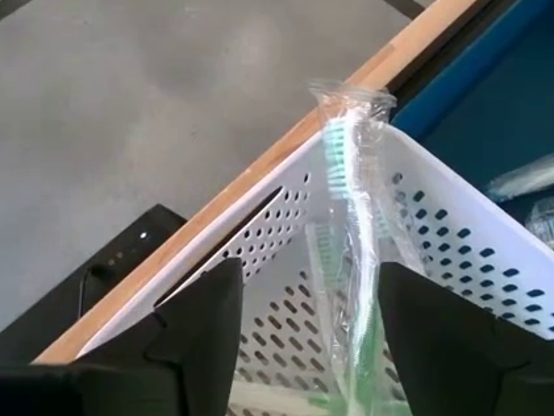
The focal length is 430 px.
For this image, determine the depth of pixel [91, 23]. Approx. 135.3 centimeters.
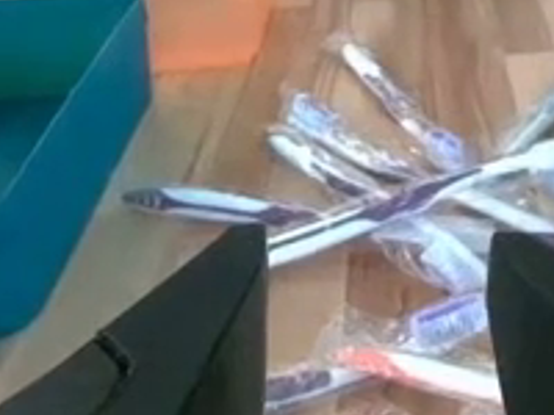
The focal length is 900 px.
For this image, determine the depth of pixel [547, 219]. Approx. 39.8 centimeters.
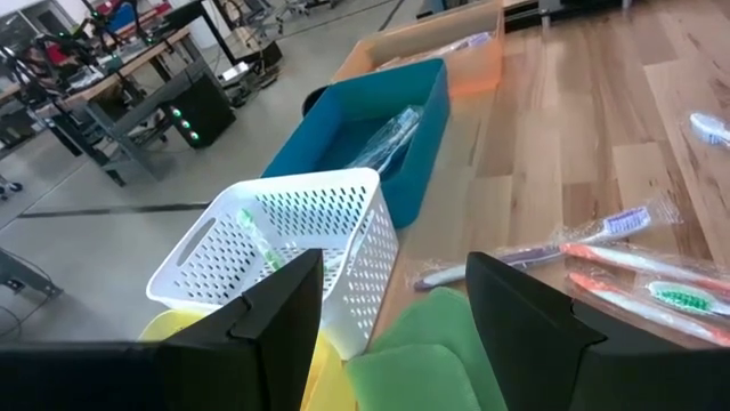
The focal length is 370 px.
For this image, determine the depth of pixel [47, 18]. Approx. 346.7 centimeters.
